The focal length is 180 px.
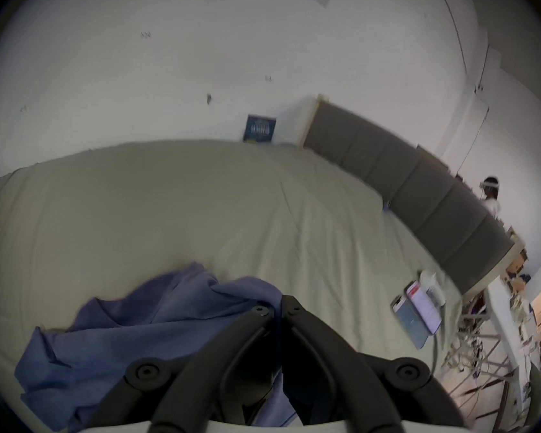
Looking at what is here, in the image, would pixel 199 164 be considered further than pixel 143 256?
Yes

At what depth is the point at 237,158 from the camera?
0.658 metres

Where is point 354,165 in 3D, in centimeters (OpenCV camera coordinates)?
(36.9, -22.9, 73.8)

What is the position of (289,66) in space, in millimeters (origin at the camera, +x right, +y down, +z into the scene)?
(96, -798, 759)

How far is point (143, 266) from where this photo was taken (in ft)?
0.836

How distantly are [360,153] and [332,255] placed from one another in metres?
0.535

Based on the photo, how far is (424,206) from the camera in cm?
50.7

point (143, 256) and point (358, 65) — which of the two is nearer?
point (143, 256)

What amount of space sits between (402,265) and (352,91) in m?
1.154

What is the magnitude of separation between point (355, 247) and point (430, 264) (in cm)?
33.8

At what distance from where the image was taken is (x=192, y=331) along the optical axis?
0.190m

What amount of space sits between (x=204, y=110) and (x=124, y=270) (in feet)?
2.557

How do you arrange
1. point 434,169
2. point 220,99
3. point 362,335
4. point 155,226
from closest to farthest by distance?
point 362,335, point 155,226, point 434,169, point 220,99

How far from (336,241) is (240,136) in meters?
0.772

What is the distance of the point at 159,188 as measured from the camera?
1.353 feet

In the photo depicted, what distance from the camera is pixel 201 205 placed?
0.409 metres

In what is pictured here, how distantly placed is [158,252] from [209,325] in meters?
0.166

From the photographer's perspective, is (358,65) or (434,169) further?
(358,65)

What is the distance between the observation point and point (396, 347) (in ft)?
0.829

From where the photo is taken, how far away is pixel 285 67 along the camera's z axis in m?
0.754

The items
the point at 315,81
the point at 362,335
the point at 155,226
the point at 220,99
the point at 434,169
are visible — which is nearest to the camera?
the point at 362,335

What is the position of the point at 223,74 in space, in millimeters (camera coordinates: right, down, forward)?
(-222, -648, 658)

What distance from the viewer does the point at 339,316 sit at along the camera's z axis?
0.290 metres
